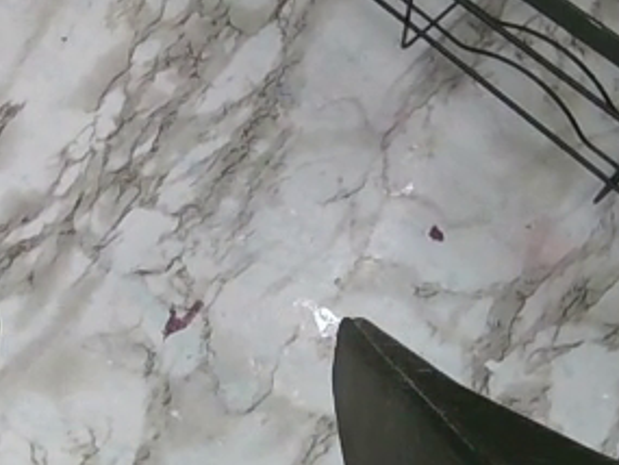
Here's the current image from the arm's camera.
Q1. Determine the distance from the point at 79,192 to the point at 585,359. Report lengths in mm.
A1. 288

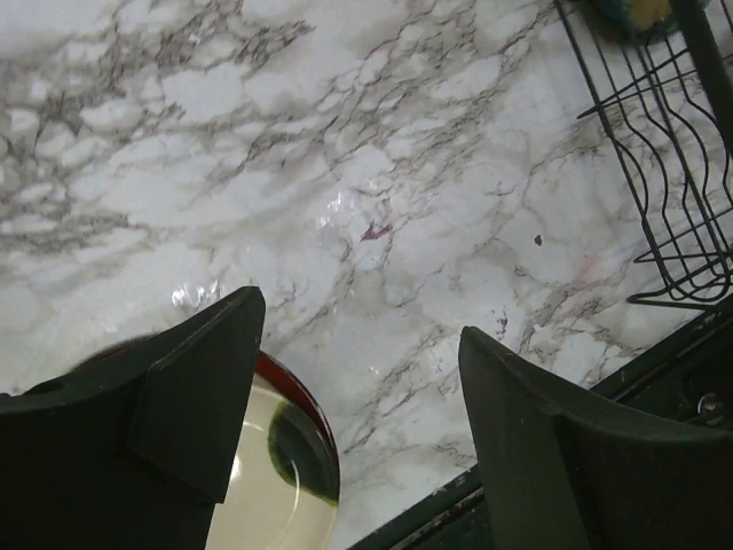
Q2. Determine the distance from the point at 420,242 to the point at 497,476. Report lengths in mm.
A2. 269

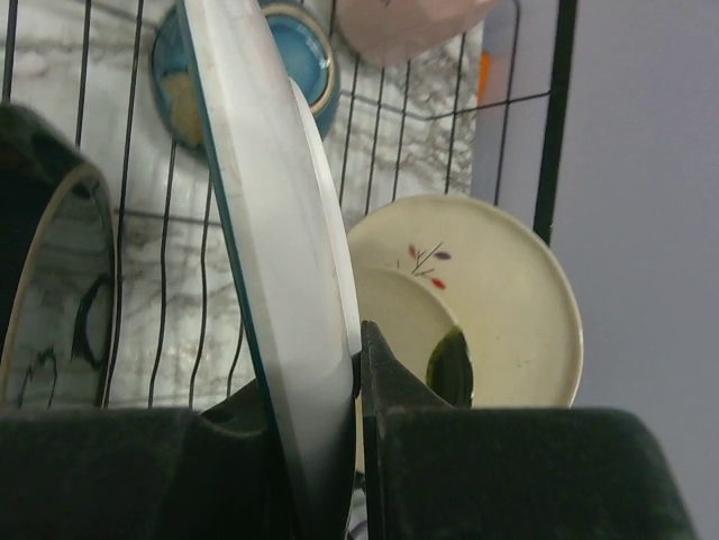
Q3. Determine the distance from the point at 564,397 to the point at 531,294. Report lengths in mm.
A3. 68

